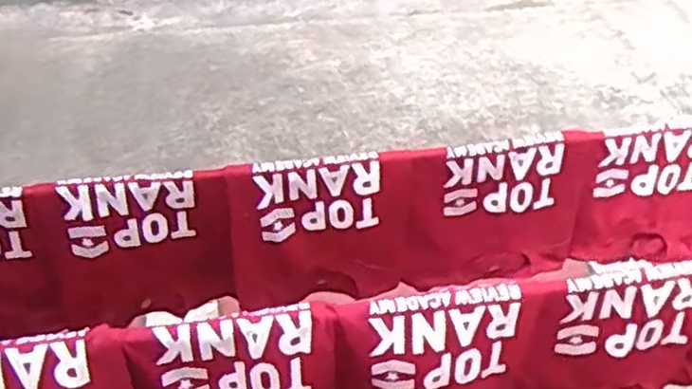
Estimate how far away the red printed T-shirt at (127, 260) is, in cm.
141.0
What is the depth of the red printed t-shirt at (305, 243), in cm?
147.7
